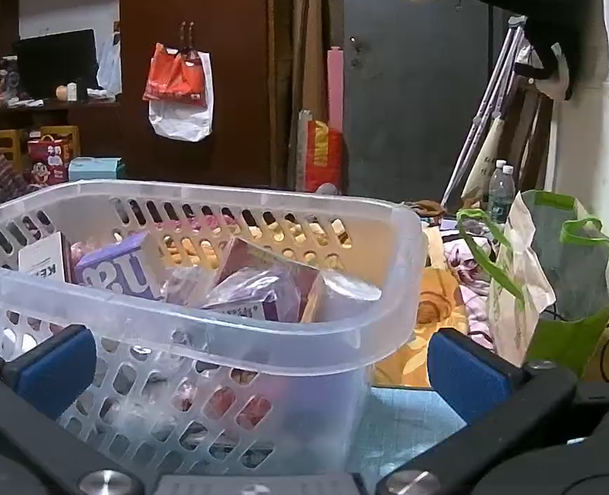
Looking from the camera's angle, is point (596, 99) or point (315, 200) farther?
point (596, 99)

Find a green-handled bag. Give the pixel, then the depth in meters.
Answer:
(556, 294), 0.703 meters

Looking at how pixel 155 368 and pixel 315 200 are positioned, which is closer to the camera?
pixel 155 368

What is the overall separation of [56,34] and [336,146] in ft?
5.872

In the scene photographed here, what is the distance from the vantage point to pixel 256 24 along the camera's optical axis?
87.88 inches

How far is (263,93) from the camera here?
233.9 cm

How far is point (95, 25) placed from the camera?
2739mm

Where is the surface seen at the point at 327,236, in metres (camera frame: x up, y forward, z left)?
(0.007, 0.354, -0.016)

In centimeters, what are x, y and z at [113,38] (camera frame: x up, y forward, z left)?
(120.4, 272.3, 110.0)

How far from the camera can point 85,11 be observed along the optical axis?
272.4 cm

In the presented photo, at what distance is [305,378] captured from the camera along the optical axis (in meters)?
0.203

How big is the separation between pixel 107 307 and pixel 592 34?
1.284m

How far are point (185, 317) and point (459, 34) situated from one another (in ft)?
8.543

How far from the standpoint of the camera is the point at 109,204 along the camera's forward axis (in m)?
0.402

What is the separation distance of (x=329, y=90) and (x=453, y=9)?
779 mm

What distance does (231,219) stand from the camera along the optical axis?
0.374 m

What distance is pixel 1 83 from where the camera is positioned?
2.728 meters
